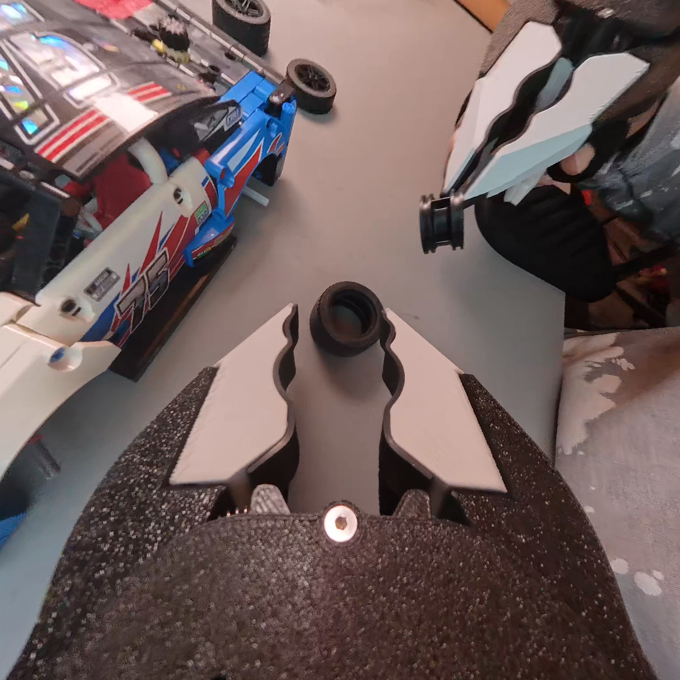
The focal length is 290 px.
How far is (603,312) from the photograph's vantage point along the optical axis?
5.610 ft

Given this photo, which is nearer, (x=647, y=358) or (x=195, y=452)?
(x=195, y=452)

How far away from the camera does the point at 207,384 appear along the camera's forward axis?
0.088 meters

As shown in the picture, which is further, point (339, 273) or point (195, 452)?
point (339, 273)

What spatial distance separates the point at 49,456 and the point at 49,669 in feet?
0.316

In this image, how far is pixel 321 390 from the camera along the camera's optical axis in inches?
6.68

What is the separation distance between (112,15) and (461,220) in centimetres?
19.8

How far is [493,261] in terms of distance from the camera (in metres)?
0.268

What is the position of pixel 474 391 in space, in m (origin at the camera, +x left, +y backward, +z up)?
(-0.041, -0.086, -0.016)

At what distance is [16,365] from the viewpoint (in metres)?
0.087

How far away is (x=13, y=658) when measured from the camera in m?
0.099

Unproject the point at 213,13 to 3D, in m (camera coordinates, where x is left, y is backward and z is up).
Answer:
(0.097, -0.218, 0.250)

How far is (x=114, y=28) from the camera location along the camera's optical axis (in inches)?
4.83

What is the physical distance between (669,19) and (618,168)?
5.55 inches

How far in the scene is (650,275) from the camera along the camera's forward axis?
2.063 m

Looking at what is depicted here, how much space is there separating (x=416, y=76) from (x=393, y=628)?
1.475ft

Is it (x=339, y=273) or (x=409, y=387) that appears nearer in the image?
(x=409, y=387)

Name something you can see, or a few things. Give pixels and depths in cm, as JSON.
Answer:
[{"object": "black rubber tyre", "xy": [344, 320], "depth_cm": 19.0}, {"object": "brick-built race car", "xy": [147, 220], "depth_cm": 11.8}, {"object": "grey table", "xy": [368, 147], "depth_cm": 25.5}]
